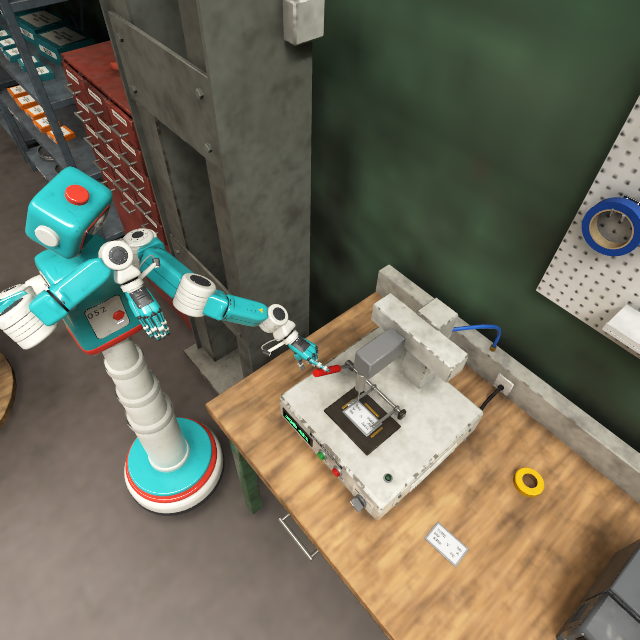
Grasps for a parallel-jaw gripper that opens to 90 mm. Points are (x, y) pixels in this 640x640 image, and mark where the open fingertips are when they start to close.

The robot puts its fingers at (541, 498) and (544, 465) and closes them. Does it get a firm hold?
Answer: No

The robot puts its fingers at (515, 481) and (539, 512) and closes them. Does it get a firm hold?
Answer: No

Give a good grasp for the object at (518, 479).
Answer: [[512, 470], [542, 496]]

